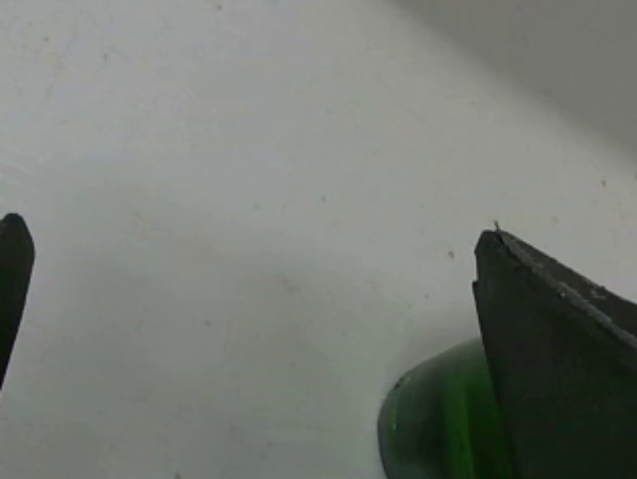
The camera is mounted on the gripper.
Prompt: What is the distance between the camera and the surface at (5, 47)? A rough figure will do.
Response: About 27 cm.

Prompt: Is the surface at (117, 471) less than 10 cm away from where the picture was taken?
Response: No.

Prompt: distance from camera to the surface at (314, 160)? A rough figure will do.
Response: About 31 cm.

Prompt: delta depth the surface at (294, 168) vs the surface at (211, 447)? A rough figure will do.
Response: About 4 cm.

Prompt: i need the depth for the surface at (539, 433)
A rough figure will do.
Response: About 12 cm.

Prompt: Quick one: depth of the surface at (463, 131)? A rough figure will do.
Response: About 35 cm.

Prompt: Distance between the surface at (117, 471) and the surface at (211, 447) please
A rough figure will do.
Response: About 3 cm.

